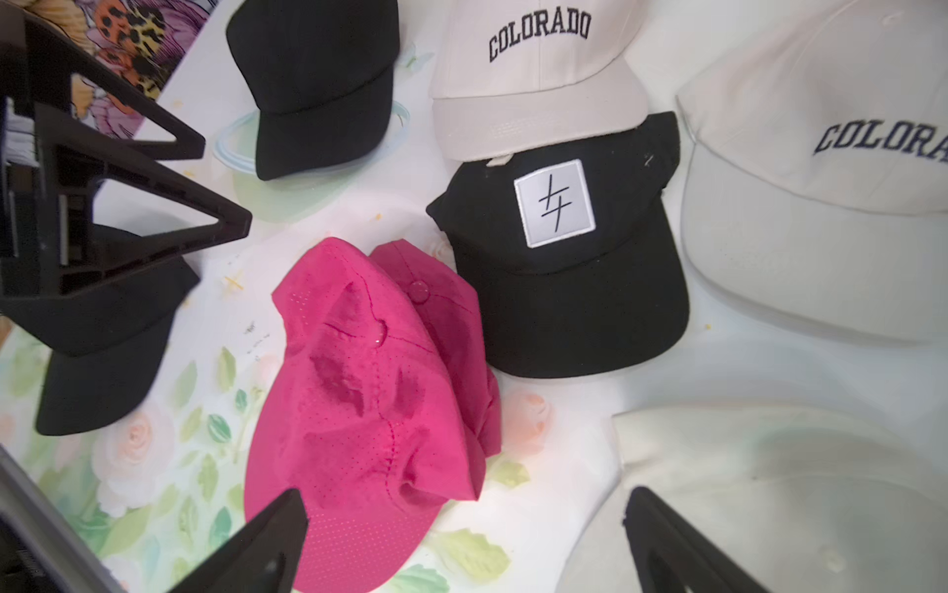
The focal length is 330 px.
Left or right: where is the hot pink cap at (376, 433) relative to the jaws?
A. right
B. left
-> B
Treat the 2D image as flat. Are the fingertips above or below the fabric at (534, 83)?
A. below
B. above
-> A
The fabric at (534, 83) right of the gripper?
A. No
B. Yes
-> B
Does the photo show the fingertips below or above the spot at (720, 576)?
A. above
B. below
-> A
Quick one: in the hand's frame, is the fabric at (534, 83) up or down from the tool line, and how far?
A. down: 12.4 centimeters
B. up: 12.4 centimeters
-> B
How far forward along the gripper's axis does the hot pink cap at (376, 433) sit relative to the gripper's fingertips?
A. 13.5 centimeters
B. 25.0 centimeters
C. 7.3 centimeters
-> C
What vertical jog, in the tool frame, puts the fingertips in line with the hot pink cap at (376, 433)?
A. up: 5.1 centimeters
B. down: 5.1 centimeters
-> B
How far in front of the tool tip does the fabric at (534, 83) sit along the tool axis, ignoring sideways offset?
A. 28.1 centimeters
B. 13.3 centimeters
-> A
